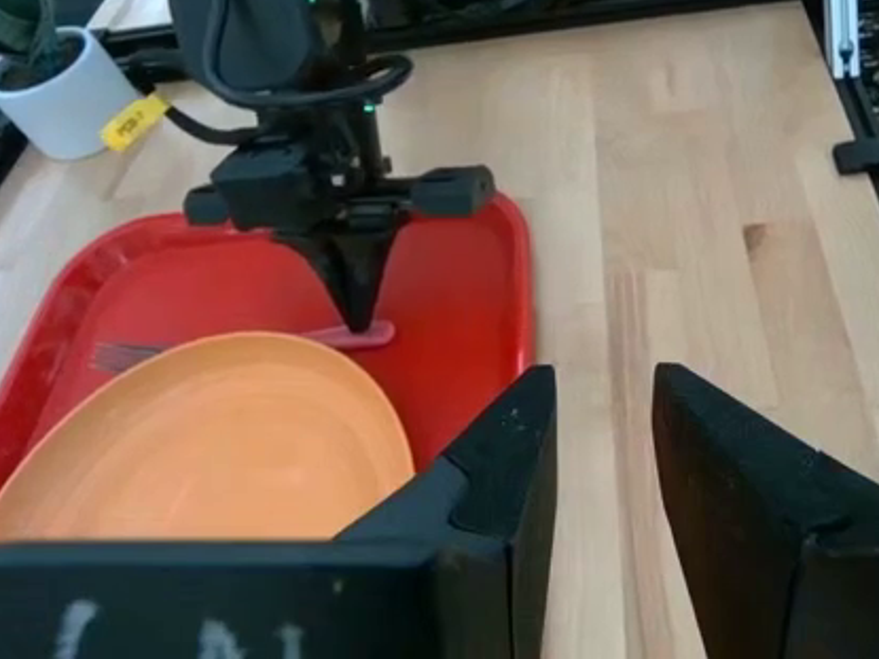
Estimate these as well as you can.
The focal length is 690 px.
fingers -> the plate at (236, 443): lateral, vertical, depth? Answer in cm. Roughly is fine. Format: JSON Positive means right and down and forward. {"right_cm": -20, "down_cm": 18, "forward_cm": 26}
